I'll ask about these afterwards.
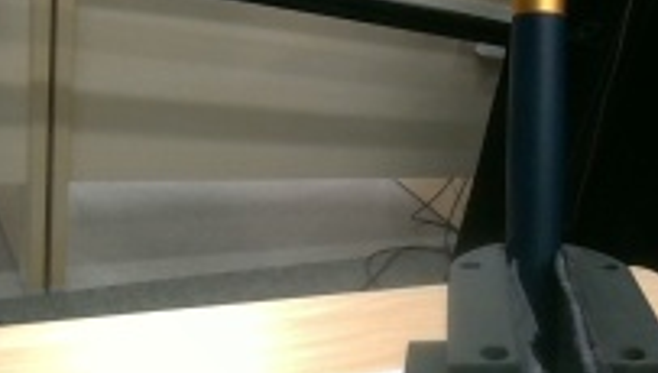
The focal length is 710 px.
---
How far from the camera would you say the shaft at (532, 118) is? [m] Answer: About 0.1 meters.
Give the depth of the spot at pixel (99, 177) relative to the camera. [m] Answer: About 1.5 meters from the camera.
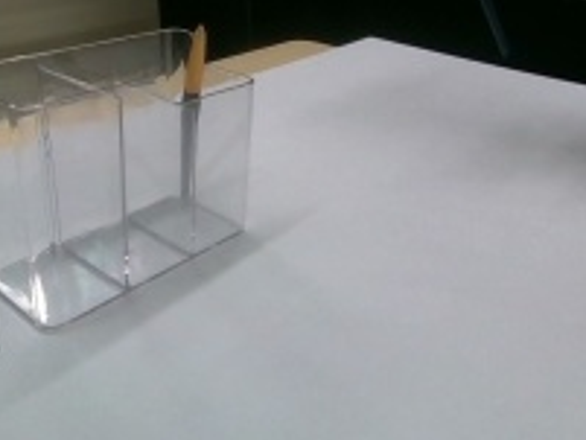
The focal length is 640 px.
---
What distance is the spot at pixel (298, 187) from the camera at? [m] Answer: Roughly 0.4 meters.
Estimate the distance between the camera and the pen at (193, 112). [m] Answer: Around 0.3 meters.
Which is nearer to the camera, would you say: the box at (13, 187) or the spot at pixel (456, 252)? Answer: The nearer one is the box at (13, 187).
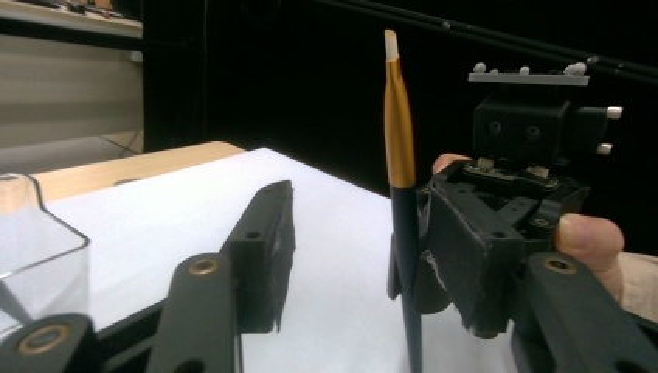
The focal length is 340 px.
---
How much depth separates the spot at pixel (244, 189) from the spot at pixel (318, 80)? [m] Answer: About 0.8 meters.
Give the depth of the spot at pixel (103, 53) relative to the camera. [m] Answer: It's about 1.4 meters away.
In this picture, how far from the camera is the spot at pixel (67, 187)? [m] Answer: It's about 0.4 meters away.
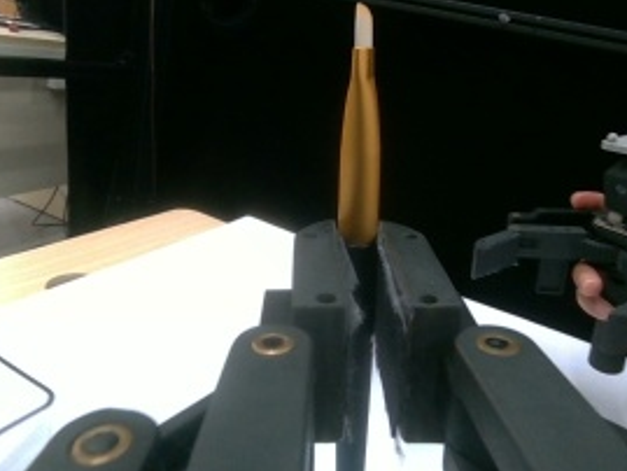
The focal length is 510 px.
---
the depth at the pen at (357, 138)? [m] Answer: About 0.1 meters from the camera.
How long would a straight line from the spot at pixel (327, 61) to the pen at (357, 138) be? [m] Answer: Just about 1.3 meters.
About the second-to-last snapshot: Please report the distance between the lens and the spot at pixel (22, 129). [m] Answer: The camera is 1.3 meters from the spot at pixel (22, 129).
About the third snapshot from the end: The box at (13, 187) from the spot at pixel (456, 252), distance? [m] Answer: Around 0.2 meters.
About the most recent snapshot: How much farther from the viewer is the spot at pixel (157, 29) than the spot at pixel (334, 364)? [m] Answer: 1.3 meters more distance.
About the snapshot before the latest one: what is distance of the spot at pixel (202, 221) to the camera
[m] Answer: Approximately 0.4 meters.
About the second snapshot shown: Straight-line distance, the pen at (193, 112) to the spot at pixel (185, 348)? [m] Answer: I get 0.1 meters.
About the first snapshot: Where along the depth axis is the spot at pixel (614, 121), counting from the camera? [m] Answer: 1.4 meters from the camera.
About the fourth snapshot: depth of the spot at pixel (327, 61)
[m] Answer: Its depth is about 1.3 meters.
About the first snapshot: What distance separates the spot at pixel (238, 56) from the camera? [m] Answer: Roughly 1.5 meters.
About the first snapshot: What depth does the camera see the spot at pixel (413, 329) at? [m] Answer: Estimated at 0.4 meters.
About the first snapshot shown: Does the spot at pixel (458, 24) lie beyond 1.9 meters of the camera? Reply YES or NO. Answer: NO
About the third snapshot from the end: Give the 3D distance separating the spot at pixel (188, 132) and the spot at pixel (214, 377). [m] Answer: That's roughly 0.1 meters.
